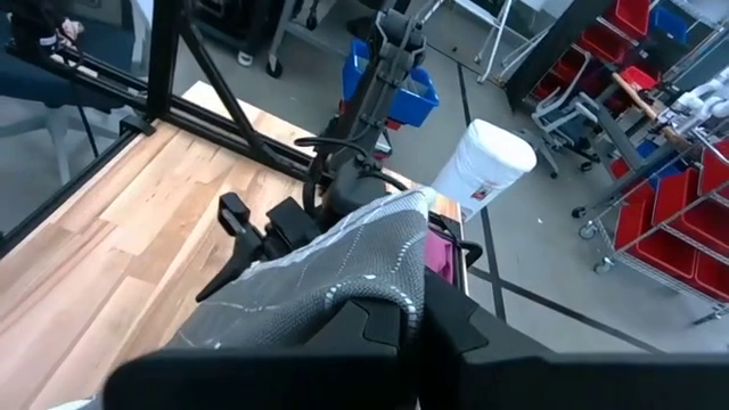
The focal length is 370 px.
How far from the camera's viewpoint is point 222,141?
2.266 ft

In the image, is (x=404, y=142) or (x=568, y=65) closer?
(x=404, y=142)

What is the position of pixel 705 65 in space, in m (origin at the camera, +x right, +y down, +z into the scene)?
(2.656, -1.111, 2.848)

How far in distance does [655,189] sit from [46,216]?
12.448ft

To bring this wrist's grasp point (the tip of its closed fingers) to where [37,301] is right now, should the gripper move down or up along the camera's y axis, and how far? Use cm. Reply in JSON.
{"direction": "down", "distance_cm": 9.4}

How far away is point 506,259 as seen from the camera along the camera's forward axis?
2.547 m

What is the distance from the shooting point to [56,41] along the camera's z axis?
64.7 centimetres

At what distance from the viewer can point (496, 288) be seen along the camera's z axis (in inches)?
91.65

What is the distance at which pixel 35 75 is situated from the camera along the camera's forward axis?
1002 millimetres

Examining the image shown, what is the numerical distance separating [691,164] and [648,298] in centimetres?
115.3

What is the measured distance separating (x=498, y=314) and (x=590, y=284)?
115.6 centimetres

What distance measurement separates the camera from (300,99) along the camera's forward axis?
236.3cm

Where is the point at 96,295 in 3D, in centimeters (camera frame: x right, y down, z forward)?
(-34.6, 11.3, 46.3)

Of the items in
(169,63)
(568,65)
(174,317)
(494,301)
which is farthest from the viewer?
(568,65)

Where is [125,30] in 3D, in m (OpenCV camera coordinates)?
(-0.586, -0.429, 0.879)

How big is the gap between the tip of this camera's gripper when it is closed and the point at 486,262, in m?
2.479

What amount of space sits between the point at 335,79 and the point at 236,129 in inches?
85.25

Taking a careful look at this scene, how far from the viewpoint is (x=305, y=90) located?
2.454 meters

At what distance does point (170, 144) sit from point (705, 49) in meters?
3.841

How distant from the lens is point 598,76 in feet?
11.309

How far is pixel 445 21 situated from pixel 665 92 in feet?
6.193

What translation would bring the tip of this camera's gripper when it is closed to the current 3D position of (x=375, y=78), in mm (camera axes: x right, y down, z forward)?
(1, -194, 388)

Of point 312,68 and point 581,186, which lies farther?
point 581,186

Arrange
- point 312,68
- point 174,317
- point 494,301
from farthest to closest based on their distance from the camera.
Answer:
point 312,68 > point 494,301 > point 174,317

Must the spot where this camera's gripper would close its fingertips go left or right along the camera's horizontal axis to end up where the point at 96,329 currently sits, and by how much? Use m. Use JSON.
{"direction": "left", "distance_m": 0.341}

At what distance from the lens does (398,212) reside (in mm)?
110

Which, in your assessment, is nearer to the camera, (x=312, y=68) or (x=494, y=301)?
(x=494, y=301)
